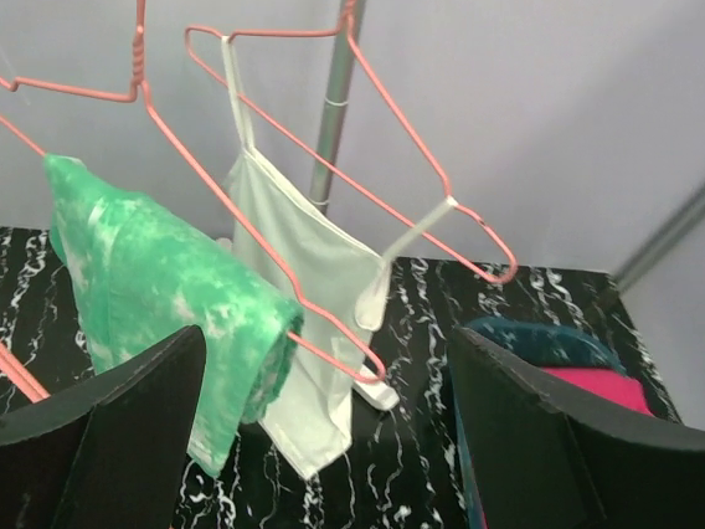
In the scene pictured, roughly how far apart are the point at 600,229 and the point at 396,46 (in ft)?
1.641

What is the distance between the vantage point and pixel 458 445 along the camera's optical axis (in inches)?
25.36

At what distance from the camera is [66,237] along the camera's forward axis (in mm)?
382

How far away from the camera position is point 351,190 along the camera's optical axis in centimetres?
72.9

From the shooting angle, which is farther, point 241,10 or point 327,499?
point 327,499

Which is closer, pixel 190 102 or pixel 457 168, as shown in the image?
pixel 190 102

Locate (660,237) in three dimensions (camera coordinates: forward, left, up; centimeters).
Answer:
(83.6, -52.5, 4.5)

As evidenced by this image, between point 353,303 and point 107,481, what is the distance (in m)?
0.429

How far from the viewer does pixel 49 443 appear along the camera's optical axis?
65mm

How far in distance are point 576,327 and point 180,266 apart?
707mm

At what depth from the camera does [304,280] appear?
0.581 m

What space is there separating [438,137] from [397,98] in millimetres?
86

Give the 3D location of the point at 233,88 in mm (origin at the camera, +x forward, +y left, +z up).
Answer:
(479, 118, 174)

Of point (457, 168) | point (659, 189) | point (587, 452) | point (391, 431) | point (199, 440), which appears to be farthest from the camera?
point (659, 189)

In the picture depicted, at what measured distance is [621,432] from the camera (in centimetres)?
7.2

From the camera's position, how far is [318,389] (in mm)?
648

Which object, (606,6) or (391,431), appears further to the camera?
(391,431)

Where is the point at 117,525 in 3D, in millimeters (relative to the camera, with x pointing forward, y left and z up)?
(85, 43, -48)

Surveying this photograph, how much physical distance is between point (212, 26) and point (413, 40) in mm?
224

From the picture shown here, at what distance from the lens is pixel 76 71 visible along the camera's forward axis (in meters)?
0.554

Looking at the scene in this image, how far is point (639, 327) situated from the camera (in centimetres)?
85.2

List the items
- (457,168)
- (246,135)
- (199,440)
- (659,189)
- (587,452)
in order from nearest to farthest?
1. (587,452)
2. (199,440)
3. (246,135)
4. (457,168)
5. (659,189)

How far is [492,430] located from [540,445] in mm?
26
